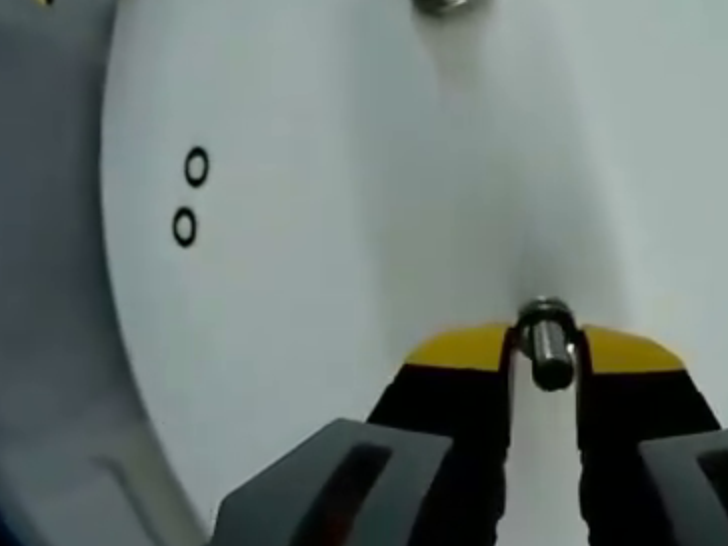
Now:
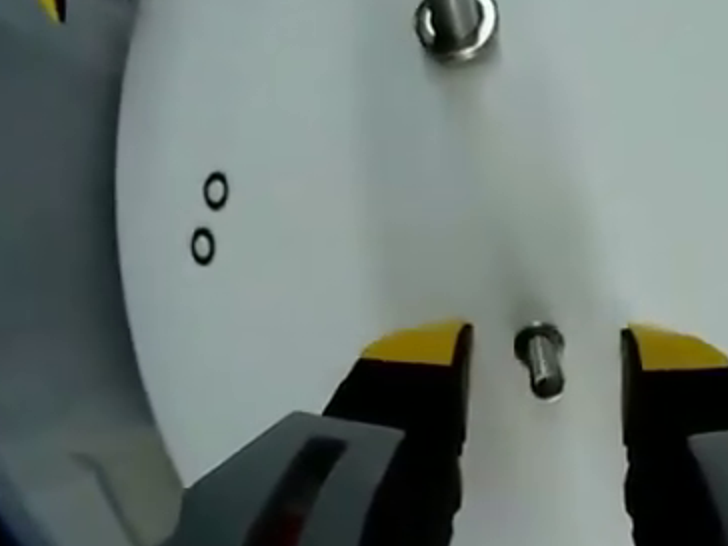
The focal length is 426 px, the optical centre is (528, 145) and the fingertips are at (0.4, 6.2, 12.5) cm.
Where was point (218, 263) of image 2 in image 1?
[201, 244]
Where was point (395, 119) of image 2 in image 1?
[382, 75]
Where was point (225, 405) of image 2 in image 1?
[218, 399]
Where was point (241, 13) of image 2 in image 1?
out of view
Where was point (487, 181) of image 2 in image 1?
[484, 139]
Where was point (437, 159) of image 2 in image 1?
[428, 116]
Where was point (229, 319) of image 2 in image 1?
[215, 305]
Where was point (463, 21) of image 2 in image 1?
out of view
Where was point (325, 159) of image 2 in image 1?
[309, 125]
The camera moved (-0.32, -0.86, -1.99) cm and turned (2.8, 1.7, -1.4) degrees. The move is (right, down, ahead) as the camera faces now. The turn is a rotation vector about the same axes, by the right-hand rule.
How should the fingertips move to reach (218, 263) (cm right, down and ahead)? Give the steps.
Same point in image 1: (201, 244)
Lens distortion: too large to triangulate
Depth by eye ~ 16.2 cm
Right of the camera ~ -15.2 cm
Down from the camera ~ 5.8 cm
From the fingertips = (right, down, depth) - fingertips = (-15.2, 5.8, 16.2) - (0.4, 6.2, 12.5) = (-15.6, -0.4, 3.7) cm
Is that point where the fingertips would close? no
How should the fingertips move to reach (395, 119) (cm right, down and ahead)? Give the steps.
Same point in image 1: (382, 75)
Lens distortion: small
Without the rotation = (382, 75) rotated by (-2.8, -1.7, 1.4) degrees = (370, 92)
Shift in y = 92 - 119 = -27 px
Pixels from centre = 92 - 145 = -53 px
Depth = (focal length * move down - pixels from centre * move ahead) / shift = (426 * (-0.86) - (-53) * (-1.99)) / (-27) = (-366.36 - 105.47) / (-27) = -471.83 / (-27) = 17.5 cm
Right of the camera ~ -5.7 cm
Down from the camera ~ -1.1 cm
From the fingertips = (right, down, depth) - fingertips = (-5.7, -1.1, 17.5) - (0.4, 6.2, 12.5) = (-6.1, -7.3, 5.0) cm
Is that point where the fingertips would close? no
